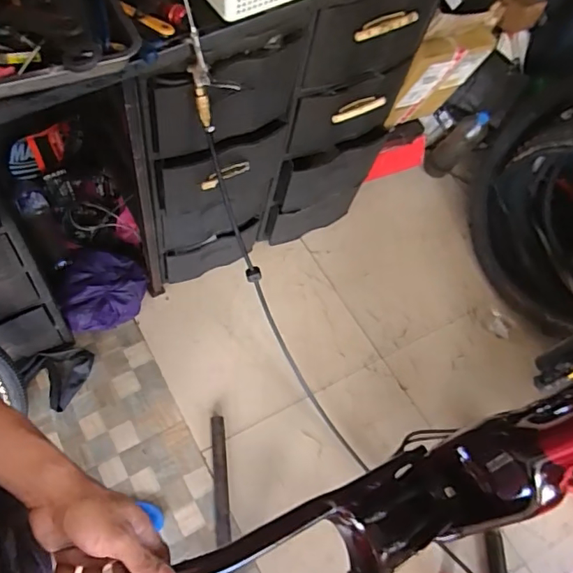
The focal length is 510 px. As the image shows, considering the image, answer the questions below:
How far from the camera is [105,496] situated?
399 millimetres

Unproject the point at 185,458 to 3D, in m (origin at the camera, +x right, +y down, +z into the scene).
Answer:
(-0.291, 0.466, 1.329)

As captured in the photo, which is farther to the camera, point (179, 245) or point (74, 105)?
point (179, 245)

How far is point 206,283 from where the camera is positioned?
1527 mm

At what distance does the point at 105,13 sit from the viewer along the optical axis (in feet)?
2.315

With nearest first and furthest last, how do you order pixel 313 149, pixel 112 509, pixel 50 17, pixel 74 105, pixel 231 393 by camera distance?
pixel 112 509, pixel 50 17, pixel 74 105, pixel 313 149, pixel 231 393

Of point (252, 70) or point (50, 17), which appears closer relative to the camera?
point (50, 17)

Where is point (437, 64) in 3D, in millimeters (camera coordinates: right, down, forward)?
(352, -559, 1395)

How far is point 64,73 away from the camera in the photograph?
24.02 inches

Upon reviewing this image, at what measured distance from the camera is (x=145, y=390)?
1.394 metres

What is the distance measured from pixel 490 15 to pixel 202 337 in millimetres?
1197

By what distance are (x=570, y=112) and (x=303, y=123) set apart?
32.01 inches

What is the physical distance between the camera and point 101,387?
136.6 centimetres

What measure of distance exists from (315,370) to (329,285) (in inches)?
11.54

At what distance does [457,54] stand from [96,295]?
1.130 m

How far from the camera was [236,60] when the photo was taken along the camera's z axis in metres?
0.883

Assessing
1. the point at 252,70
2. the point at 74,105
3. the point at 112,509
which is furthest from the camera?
the point at 74,105

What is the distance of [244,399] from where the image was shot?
142.3cm

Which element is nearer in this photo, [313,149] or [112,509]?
[112,509]

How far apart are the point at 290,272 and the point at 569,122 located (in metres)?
0.836

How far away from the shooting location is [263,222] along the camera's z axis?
1.566m

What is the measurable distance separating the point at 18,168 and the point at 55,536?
1197 millimetres

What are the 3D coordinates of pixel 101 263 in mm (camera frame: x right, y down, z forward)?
(-550, -66, 1383)
